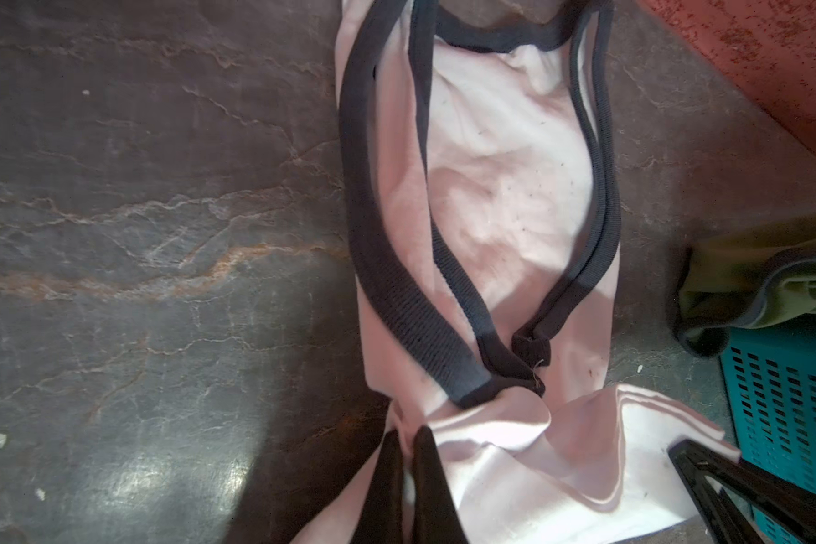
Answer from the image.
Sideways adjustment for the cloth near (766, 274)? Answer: right by 28.4 cm
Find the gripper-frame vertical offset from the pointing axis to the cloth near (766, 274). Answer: down by 2.2 cm
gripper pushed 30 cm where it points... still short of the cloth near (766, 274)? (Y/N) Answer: N
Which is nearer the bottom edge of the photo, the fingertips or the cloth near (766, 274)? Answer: the fingertips
